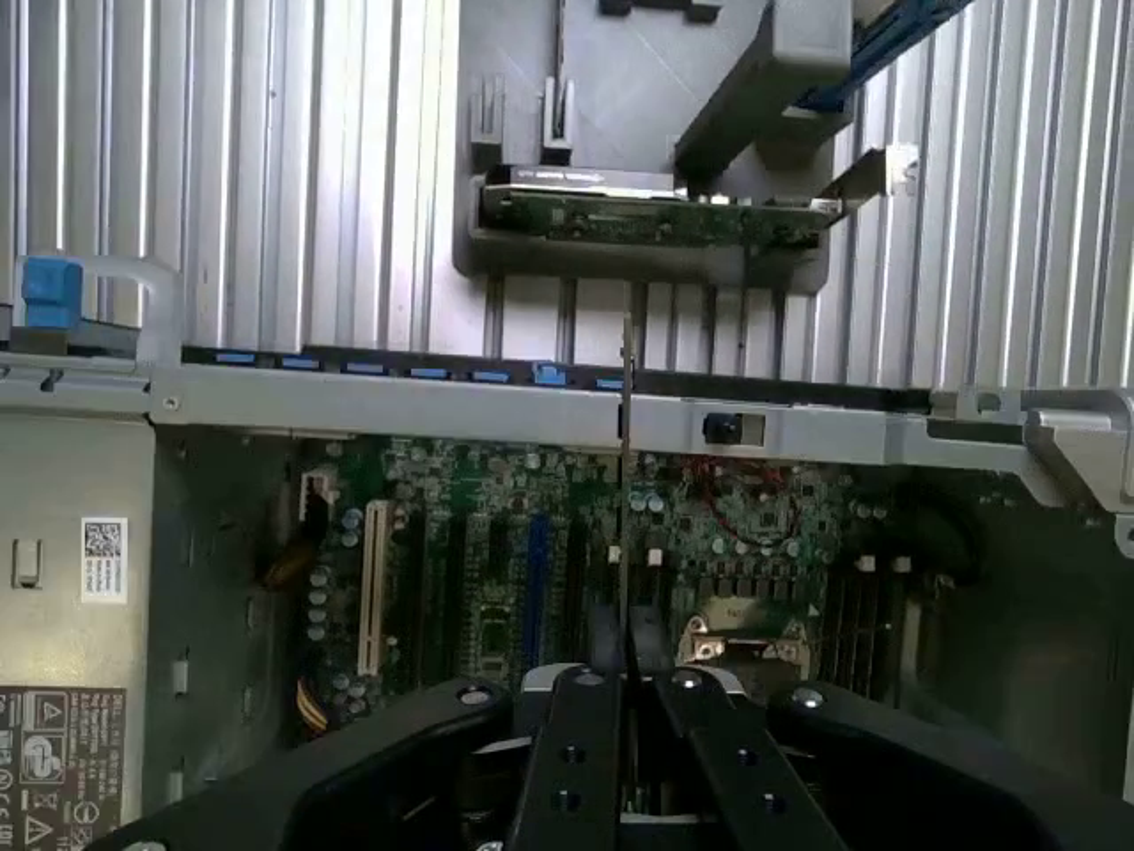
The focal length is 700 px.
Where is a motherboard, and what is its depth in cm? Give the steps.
Location: (466, 557)
Edge pixels: (304, 585), (829, 580)
Size in the image = sqrt((829 - 304)^2 + (585 - 580)^2) = 525 px
Real size: about 28.2 cm
Depth = focal length * real size / size in the image = 700 * 28.2 / 525 = 37.6 cm
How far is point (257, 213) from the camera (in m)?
0.36
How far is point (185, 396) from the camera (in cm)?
20.0
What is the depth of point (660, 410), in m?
0.22
